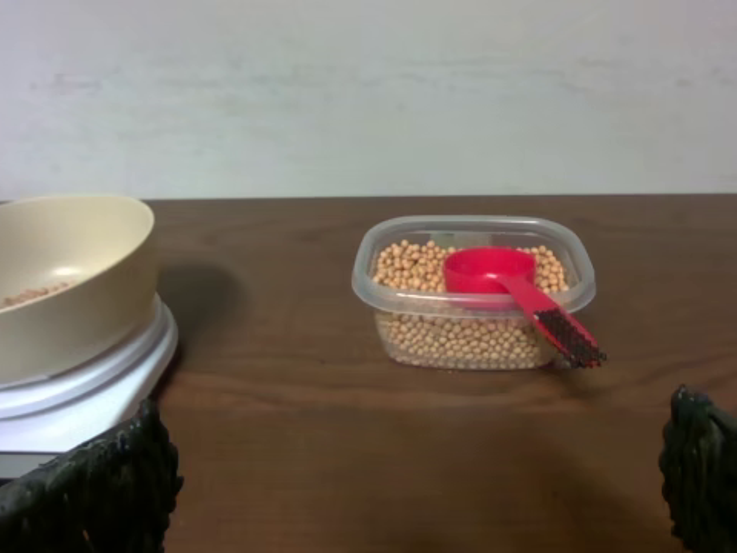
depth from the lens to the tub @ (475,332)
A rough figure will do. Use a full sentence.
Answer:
The distance from the camera to the tub @ (475,332) is 31 cm.
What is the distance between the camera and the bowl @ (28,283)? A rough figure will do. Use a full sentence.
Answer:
The camera sees the bowl @ (28,283) at a depth of 39 cm.
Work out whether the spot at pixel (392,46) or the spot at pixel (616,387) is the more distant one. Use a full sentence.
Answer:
Measured from the camera, the farther of the spot at pixel (392,46) and the spot at pixel (616,387) is the spot at pixel (392,46).
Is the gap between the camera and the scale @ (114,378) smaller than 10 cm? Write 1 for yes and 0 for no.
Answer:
0
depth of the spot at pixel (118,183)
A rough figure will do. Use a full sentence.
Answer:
In this image, the depth of the spot at pixel (118,183) is roughly 64 cm.
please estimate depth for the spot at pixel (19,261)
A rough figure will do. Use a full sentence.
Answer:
By my estimate, the spot at pixel (19,261) is 39 cm from the camera.
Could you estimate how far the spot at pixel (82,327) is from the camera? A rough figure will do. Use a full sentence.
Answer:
The spot at pixel (82,327) is at a depth of 29 cm.
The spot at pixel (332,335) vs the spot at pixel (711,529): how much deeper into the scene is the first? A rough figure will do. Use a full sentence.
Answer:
From the viewpoint, the spot at pixel (332,335) is farther than the spot at pixel (711,529) by approximately 32 cm.
